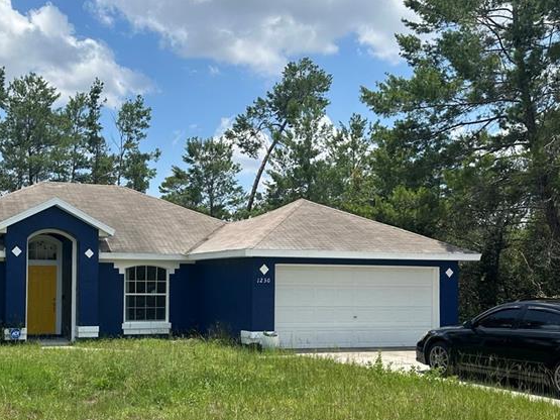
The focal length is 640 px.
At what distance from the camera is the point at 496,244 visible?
26.0m

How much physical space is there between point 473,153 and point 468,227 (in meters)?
2.73

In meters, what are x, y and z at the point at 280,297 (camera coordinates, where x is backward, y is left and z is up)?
(-16.88, 0.02, -2.29)

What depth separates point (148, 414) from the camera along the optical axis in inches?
293

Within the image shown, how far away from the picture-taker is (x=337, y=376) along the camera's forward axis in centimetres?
1074

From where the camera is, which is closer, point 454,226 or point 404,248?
point 404,248

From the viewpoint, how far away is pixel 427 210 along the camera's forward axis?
80.3ft

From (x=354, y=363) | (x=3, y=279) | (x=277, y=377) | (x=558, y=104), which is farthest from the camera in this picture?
(x=558, y=104)

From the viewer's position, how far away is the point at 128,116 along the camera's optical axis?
41542 millimetres

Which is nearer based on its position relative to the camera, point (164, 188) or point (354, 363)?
point (354, 363)

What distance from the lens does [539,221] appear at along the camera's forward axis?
80.9 ft

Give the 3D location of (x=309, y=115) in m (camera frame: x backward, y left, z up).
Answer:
(-39.61, -1.60, 5.52)

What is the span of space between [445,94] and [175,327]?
12.5 meters

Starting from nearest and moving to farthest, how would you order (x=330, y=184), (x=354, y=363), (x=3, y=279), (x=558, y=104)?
(x=354, y=363), (x=3, y=279), (x=558, y=104), (x=330, y=184)

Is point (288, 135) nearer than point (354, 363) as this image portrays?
No

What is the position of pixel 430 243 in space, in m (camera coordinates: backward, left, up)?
(-19.47, -4.28, -1.03)

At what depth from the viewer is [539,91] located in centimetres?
2328

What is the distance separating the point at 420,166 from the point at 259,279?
1039cm

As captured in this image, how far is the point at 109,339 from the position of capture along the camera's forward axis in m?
16.9

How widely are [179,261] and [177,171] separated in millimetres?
23819

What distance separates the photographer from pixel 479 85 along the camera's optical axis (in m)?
23.5

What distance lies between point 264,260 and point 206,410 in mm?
8835

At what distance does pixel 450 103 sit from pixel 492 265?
666 centimetres
